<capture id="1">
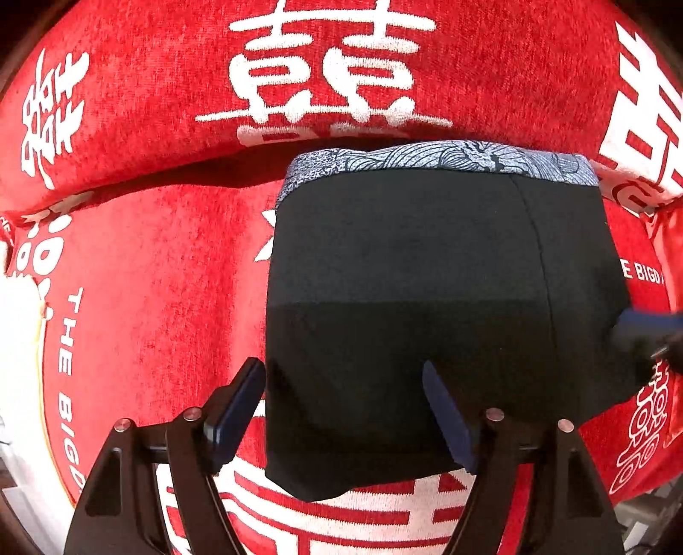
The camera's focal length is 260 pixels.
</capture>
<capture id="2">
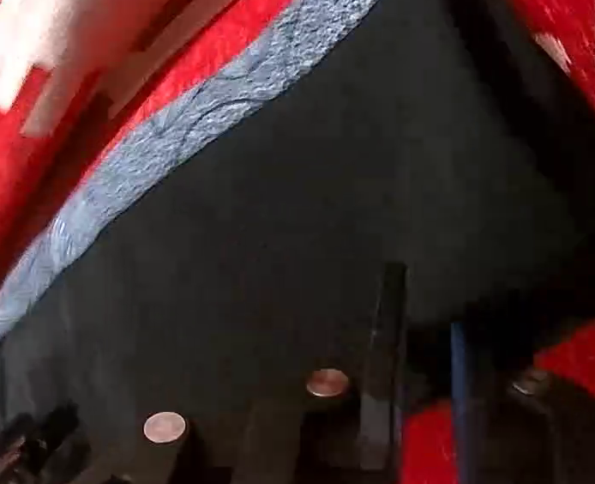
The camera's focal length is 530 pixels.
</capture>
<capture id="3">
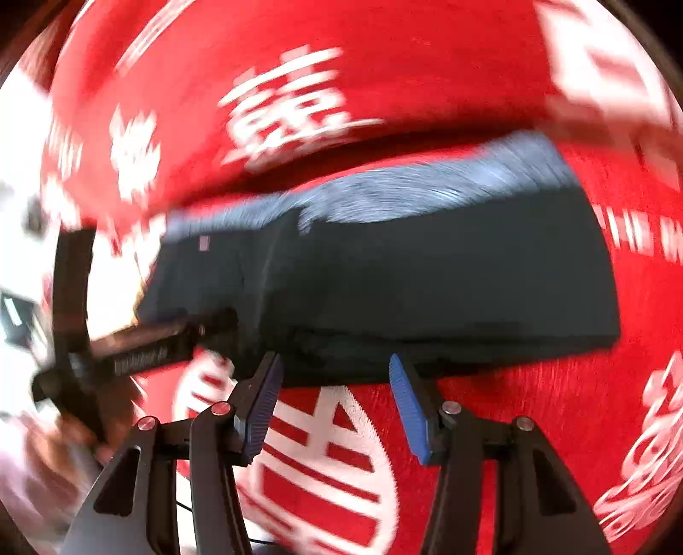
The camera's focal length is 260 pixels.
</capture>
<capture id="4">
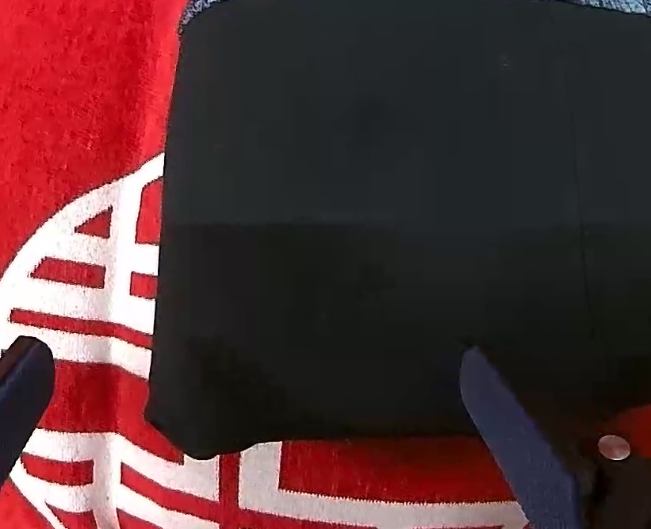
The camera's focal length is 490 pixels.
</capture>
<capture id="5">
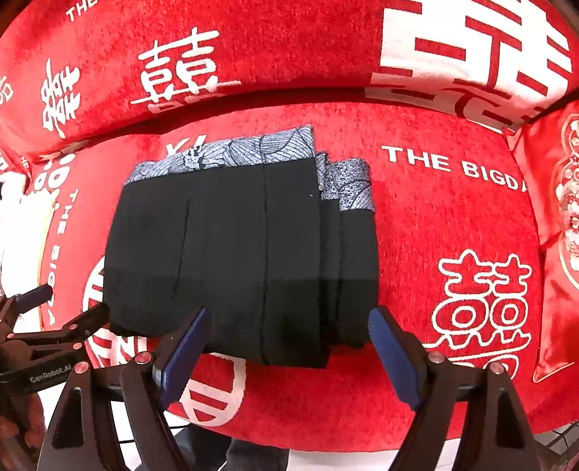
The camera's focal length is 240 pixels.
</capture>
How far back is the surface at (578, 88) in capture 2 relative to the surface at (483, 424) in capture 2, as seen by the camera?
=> 0.050 m
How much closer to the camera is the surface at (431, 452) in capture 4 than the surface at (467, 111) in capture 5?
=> 0.058 m
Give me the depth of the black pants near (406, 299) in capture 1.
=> 0.127 m
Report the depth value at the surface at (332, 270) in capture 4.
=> 0.165 m
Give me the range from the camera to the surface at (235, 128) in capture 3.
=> 0.259 m
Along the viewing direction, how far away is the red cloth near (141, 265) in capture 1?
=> 0.199 m
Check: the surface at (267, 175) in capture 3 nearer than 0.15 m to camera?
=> No
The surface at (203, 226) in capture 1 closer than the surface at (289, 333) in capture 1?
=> No
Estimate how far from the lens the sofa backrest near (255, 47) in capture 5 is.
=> 0.229 m
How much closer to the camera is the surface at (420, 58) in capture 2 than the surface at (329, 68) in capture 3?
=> 0.024 m
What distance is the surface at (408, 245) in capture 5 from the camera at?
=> 0.222 m
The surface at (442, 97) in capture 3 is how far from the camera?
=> 0.173 m
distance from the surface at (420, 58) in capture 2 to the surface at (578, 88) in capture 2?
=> 0.052 m
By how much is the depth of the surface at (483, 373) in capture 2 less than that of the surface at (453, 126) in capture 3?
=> 0.106 m
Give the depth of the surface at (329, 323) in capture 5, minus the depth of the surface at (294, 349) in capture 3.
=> -0.053 m
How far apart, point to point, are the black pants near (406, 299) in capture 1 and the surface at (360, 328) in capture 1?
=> 0.026 m
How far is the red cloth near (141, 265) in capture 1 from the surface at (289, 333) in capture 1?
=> 0.184 m
